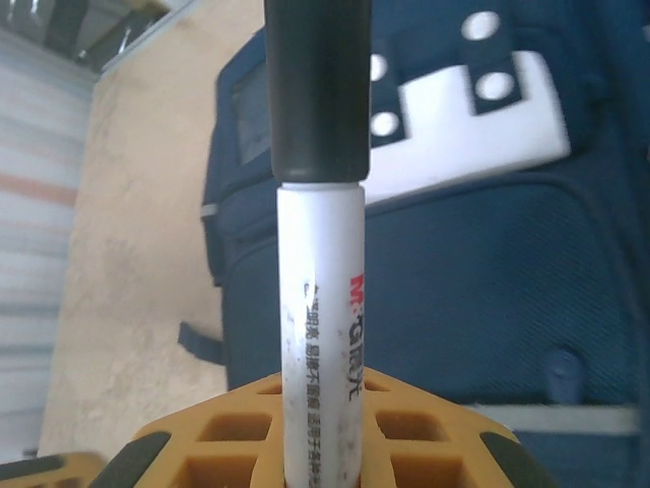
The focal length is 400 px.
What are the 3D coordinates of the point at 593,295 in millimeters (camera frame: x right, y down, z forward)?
(108, 21, 158)

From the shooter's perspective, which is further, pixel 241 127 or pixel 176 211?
pixel 176 211

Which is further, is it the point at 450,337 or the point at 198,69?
the point at 198,69

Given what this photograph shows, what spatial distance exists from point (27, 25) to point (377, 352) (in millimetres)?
987

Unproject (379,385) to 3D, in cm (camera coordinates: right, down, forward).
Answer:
(1.1, 2.9, 8.1)

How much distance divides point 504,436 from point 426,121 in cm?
18.6

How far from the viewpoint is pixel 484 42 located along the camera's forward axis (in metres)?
0.213

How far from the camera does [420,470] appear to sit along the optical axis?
6.0 cm

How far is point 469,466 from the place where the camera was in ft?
0.180

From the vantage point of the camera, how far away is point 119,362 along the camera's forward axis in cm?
55.2

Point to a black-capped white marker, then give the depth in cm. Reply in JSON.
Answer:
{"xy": [320, 305], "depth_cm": 4.8}

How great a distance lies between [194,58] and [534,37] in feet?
1.619

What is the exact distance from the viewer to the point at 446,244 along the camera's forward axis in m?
0.193

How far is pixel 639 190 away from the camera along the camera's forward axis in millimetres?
164

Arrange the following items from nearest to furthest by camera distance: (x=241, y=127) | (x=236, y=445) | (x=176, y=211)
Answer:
(x=236, y=445) → (x=241, y=127) → (x=176, y=211)

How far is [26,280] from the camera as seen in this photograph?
0.723m

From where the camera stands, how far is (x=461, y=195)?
0.194m

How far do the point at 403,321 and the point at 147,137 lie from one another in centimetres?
55.5
